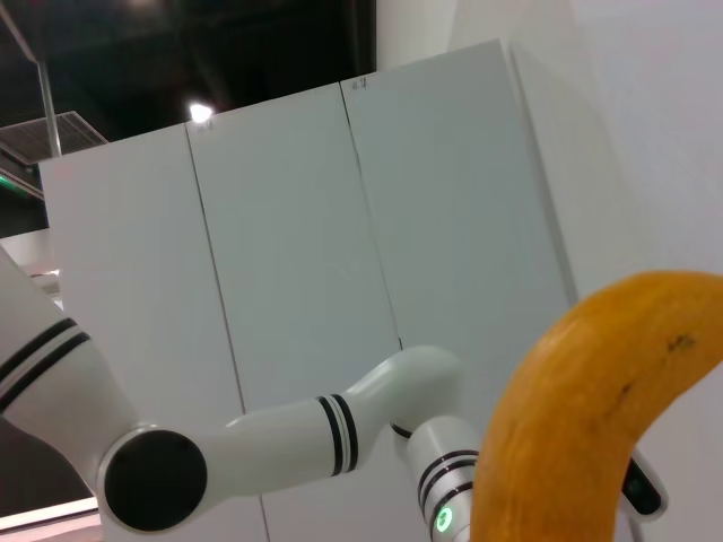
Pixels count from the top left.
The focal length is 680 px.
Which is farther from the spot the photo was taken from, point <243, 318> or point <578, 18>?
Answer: Point <243, 318>
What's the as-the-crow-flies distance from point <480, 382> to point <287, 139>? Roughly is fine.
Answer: 69 centimetres
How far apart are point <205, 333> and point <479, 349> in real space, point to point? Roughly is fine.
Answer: 61 centimetres
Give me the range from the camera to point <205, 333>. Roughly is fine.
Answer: 154 centimetres
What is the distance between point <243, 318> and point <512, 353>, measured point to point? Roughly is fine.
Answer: 59 centimetres
